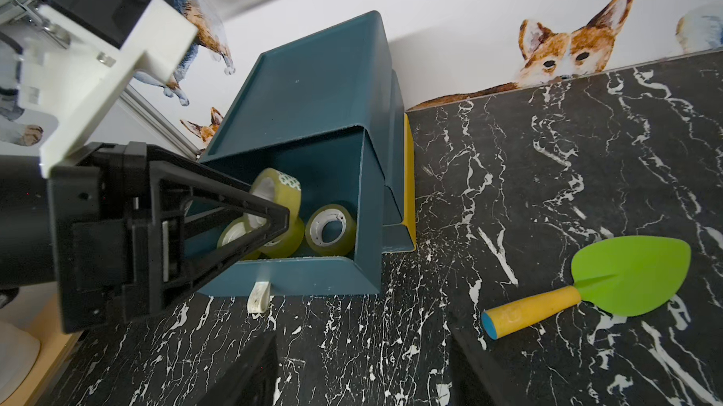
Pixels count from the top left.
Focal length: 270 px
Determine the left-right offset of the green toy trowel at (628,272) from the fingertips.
10.8 in to the right to line up with the green toy trowel at (628,272).
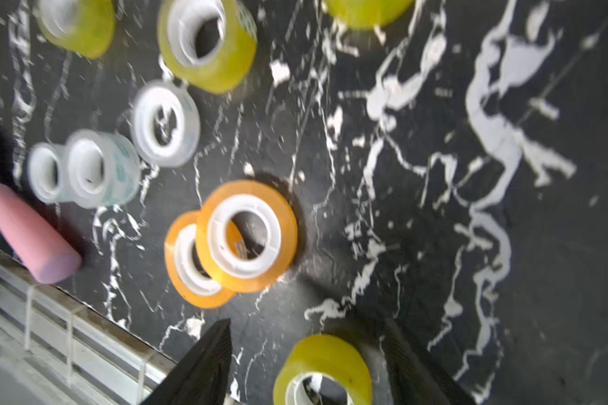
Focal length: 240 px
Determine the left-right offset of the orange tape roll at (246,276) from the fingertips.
1.3 in to the left to line up with the orange tape roll at (246,276).
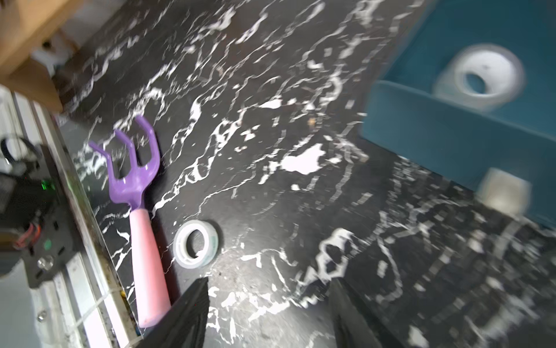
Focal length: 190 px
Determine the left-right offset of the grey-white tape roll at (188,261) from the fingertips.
3.0 in to the left to line up with the grey-white tape roll at (188,261).
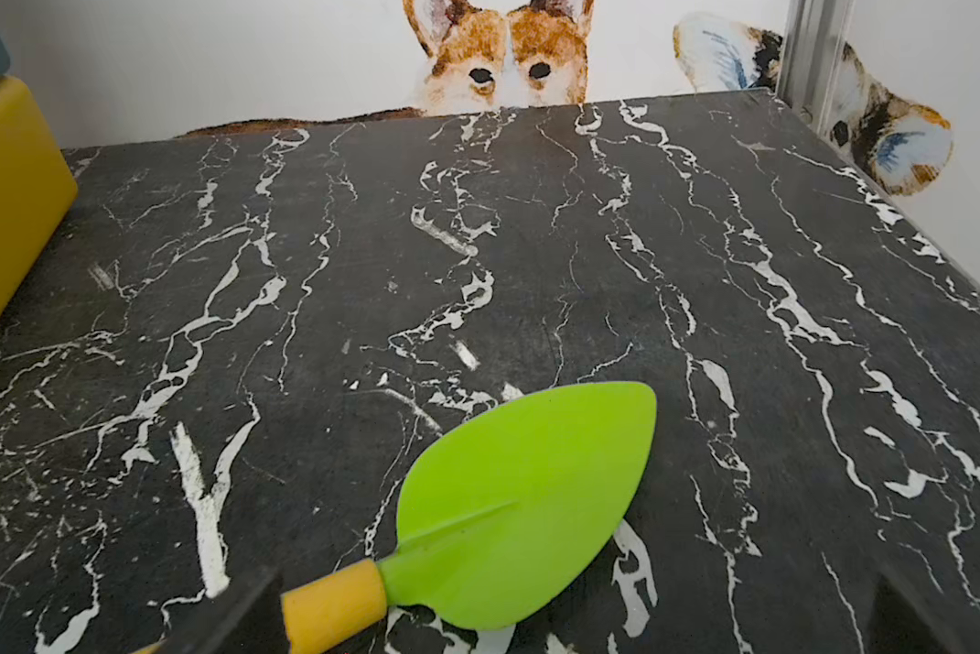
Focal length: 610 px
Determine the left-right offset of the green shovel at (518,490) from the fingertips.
0.9 in to the left to line up with the green shovel at (518,490).
